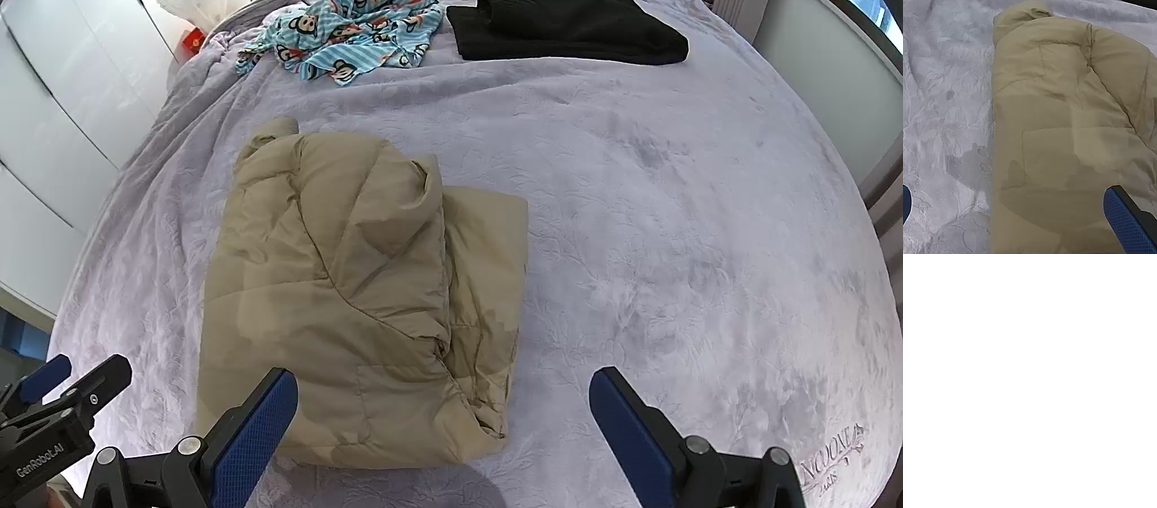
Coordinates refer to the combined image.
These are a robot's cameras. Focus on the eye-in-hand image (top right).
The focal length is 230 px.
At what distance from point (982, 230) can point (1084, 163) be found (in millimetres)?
161

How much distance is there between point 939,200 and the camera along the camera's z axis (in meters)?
0.289

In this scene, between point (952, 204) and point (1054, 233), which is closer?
point (1054, 233)

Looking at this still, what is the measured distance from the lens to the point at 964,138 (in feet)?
1.086

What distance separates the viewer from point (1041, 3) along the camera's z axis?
337 mm

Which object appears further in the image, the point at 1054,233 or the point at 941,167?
the point at 941,167

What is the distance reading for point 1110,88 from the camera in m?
0.275

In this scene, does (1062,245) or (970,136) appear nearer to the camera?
(1062,245)

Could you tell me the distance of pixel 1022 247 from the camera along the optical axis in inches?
8.48

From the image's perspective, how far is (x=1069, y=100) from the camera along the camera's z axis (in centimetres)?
26.2

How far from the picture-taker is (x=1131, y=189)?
228mm

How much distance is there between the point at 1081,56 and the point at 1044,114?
0.101 meters

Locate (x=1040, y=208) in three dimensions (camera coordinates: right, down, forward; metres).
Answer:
(0.012, 0.082, 0.222)

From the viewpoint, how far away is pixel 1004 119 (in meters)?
0.269

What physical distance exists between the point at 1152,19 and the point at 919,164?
0.657 meters

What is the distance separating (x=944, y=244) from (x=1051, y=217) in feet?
0.508

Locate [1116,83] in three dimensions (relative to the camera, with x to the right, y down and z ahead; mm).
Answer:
(110, -54, 273)

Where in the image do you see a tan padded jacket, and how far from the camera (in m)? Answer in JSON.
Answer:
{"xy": [1082, 126], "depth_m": 0.249}
